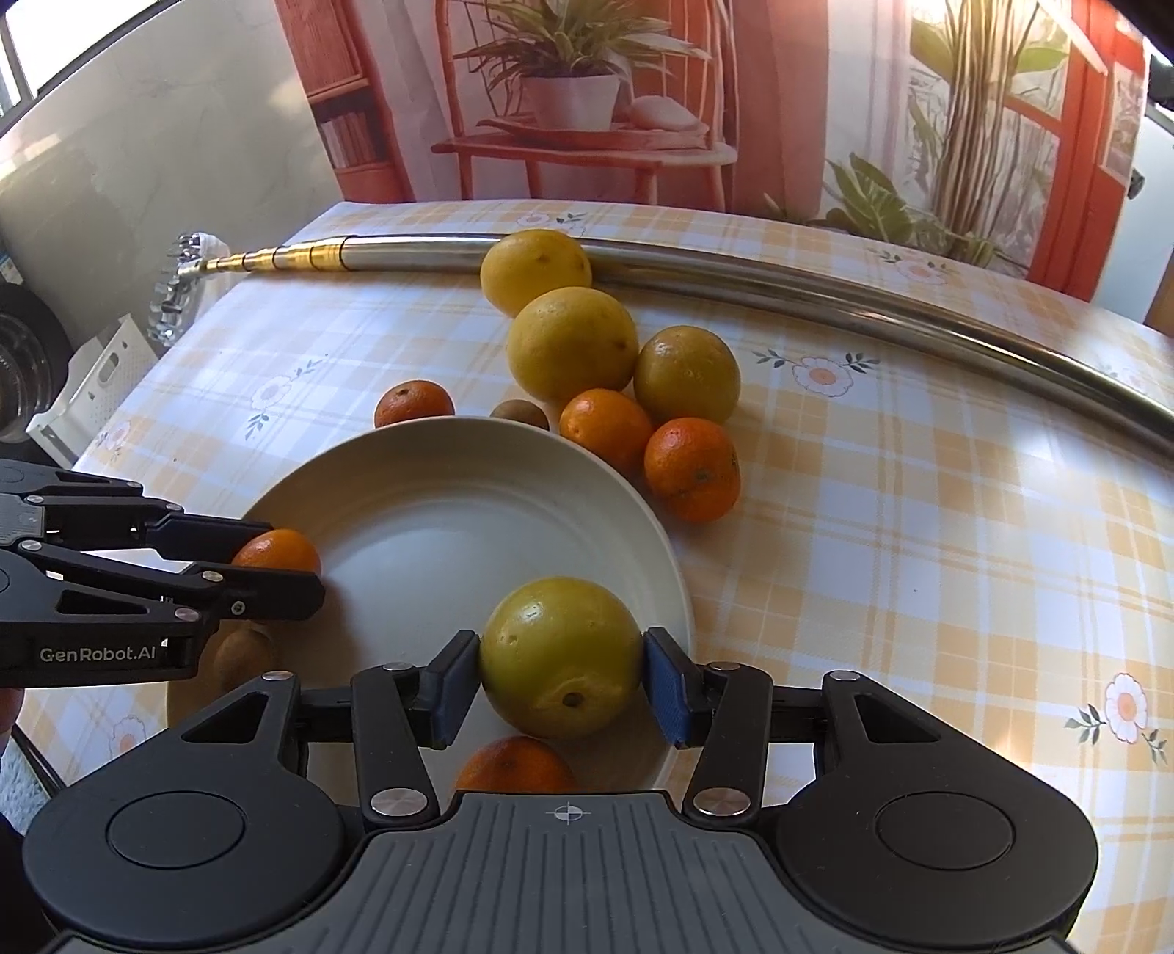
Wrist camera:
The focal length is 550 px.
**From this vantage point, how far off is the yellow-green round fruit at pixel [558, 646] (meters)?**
around 0.120 meters

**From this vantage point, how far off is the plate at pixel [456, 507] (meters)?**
around 0.224 meters

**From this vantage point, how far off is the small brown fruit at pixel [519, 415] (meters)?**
around 0.231 meters

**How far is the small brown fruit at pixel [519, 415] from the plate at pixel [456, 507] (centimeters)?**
around 4.7 centimeters

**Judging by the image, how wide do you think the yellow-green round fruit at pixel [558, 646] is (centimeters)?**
around 3.9 centimeters

